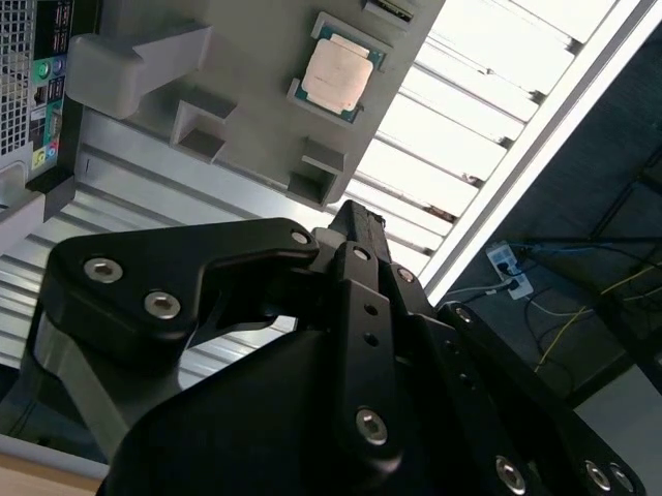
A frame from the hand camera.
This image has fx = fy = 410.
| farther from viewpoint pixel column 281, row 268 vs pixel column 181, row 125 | pixel column 181, row 125 |
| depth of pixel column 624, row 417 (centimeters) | 153.6 |
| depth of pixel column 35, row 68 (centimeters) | 26.8 |
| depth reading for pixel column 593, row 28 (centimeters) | 28.9 |
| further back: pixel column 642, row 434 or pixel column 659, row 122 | pixel column 642, row 434 |
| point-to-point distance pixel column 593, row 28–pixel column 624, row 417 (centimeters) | 175.4 |
